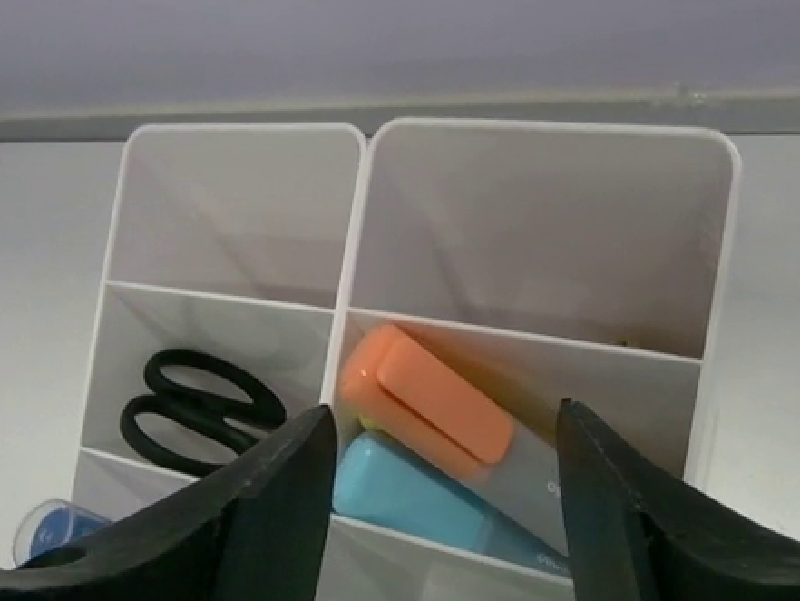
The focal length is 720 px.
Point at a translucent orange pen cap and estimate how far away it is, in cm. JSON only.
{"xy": [396, 380], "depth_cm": 17.5}
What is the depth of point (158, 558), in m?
0.07
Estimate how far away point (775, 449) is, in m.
0.25
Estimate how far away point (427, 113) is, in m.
0.40
